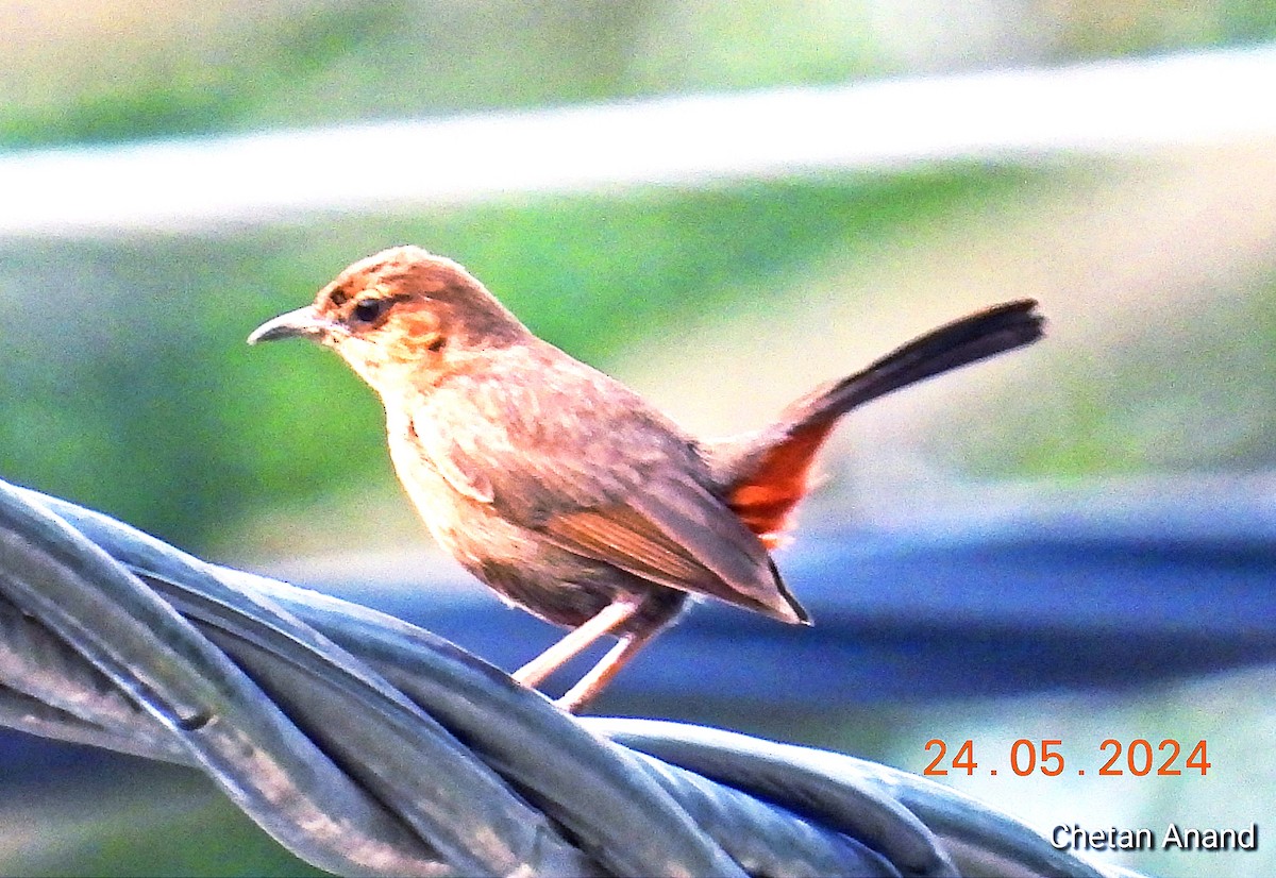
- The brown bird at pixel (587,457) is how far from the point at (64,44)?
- 20.3 centimeters
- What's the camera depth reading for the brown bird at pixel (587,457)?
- 42.5 centimeters
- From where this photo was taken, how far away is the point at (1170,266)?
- 56.7 centimeters
